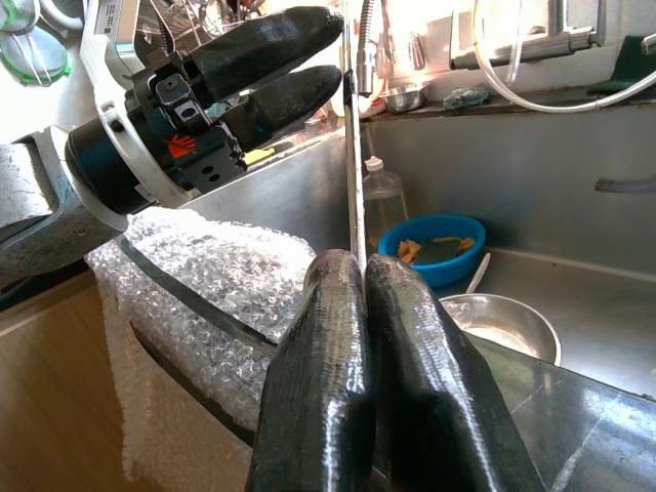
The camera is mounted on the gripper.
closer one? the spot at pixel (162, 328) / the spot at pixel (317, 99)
the spot at pixel (317, 99)
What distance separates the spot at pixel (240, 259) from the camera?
28.9 cm
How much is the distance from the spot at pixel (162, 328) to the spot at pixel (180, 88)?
16.4 cm
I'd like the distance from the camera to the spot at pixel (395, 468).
6.3 cm
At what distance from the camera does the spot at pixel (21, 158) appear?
17.8 cm
